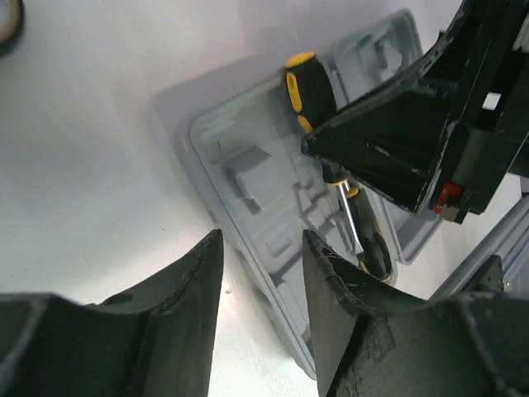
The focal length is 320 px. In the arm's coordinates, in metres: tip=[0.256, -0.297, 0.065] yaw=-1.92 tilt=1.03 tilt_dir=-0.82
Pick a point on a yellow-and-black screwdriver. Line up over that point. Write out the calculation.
Yellow-and-black screwdriver: at (309, 86)
Spot straight below the gripper: (205, 229)
Offset right in the image ≈ 0.047 m
Offset up in the image ≈ 0.084 m
Image right, in the arm's axes = (cos(yaw), sin(yaw)) = (cos(-1.92), sin(-1.92)) = (-0.342, -0.940)
Image up, in the arm's axes = (-sin(yaw), cos(yaw)) = (0.940, -0.342)
Move = offset right × image right + offset up × image up = 0.047 × (-0.342, -0.940) + 0.084 × (0.940, -0.342) = (0.063, -0.073) m
Goal = tip + move = (0.256, -0.297) + (0.063, -0.073) = (0.319, -0.370) m
Length of the move = √(0.063² + (-0.073)²) = 0.096 m
Already lined up (within 0.02 m)? 0.096 ≥ 0.02, so no
